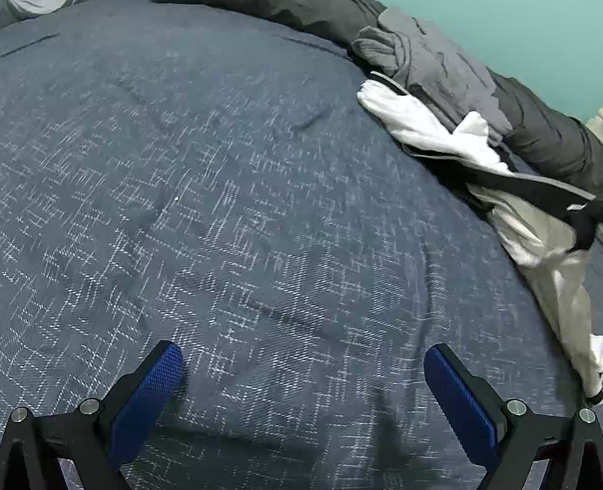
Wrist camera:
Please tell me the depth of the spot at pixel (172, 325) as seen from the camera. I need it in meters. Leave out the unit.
0.126
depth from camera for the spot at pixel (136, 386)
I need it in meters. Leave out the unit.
0.072
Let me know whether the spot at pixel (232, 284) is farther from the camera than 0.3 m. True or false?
False.
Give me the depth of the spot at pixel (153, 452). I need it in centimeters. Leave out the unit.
8.8
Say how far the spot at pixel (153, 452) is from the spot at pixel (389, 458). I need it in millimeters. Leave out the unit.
115
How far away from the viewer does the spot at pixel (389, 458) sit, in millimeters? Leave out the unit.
119
